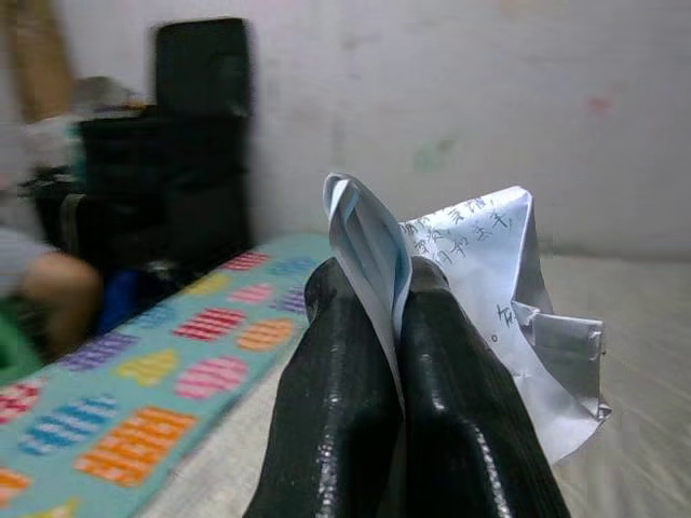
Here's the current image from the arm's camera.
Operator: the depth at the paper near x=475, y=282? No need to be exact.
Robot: It's roughly 5 in from the lens.
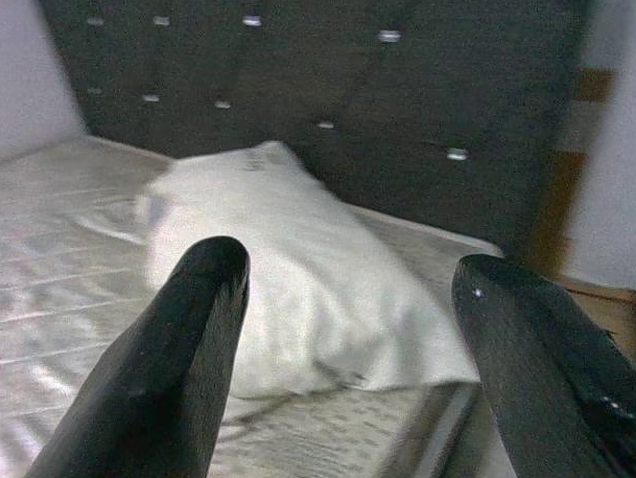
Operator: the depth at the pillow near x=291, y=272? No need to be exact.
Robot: It's roughly 19 in from the lens.
